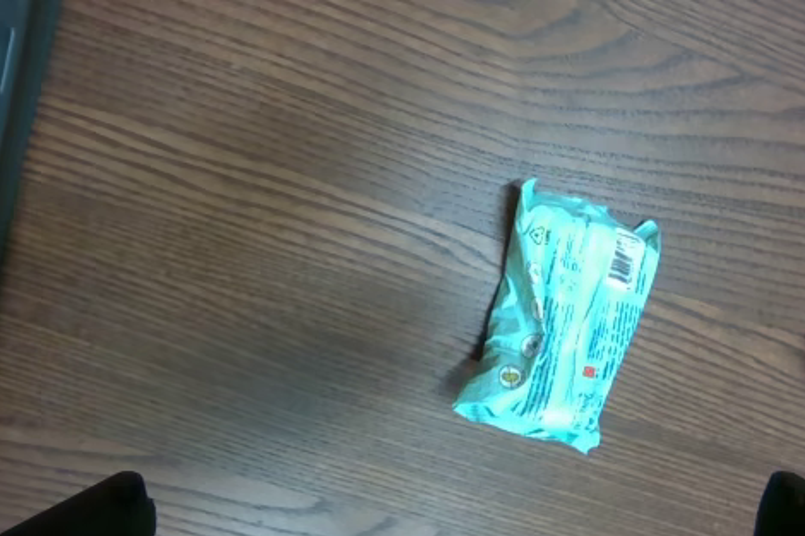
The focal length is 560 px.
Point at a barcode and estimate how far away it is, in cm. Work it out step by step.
Pixel: (627, 245)
Opposite edges: (621, 285), (632, 235)
Apparent size = sqrt((632 - 621)^2 + (285 - 235)^2) = 51 px
Real size ≈ 2.6 cm
Depth = focal length * real size / apparent size = 560 * 2.6 / 51 = 28.5 cm
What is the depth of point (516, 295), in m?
0.279
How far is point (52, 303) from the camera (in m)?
0.277
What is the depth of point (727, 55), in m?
0.286
